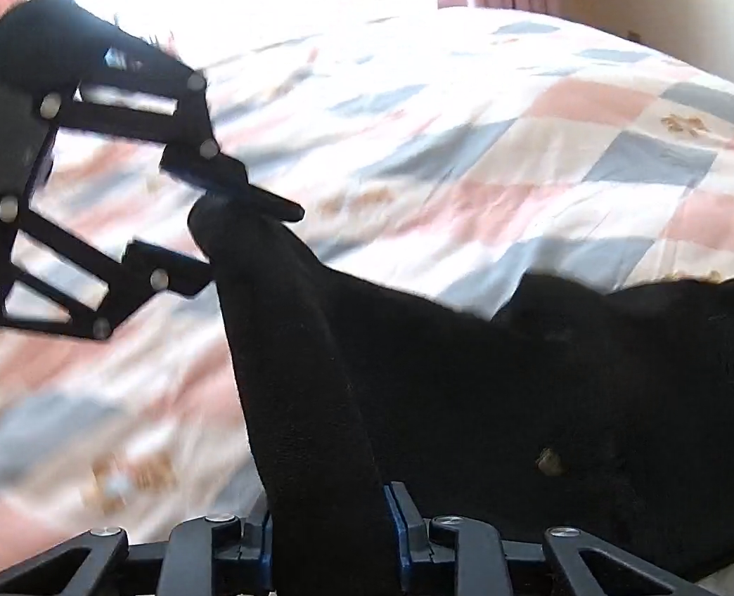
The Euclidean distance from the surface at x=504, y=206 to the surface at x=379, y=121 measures 310 millimeters.
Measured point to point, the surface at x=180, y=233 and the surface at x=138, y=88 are 487 millimeters apart.
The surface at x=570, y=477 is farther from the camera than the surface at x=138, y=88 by 105 millimeters.
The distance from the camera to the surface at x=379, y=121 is 765 millimeters.
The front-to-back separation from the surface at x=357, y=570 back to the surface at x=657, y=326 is 216 millimeters.
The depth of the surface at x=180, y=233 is 618 millimeters.
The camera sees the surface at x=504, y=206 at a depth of 536 millimeters.
